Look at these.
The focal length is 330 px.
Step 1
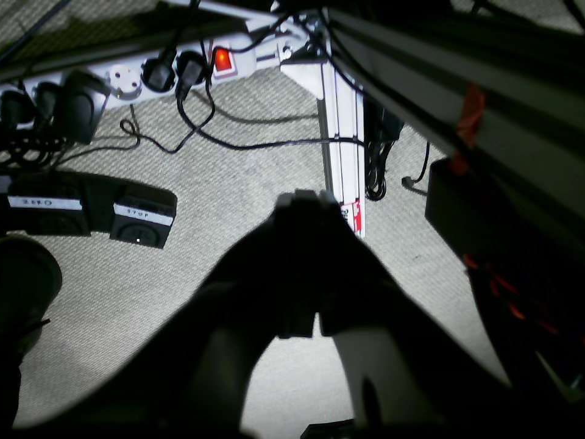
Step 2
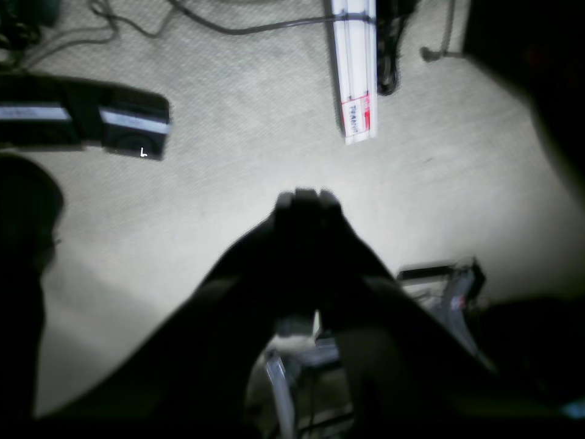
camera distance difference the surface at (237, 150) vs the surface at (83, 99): 13.0 centimetres
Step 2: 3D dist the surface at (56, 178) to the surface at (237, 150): 32.5 centimetres
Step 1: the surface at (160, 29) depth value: 43.3 centimetres
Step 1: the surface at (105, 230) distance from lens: 56.3 centimetres
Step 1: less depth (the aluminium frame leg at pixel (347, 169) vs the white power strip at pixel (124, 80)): the white power strip
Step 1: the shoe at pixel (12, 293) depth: 55.7 centimetres
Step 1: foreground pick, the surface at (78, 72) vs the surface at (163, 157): the surface at (78, 72)
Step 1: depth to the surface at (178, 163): 54.5 centimetres
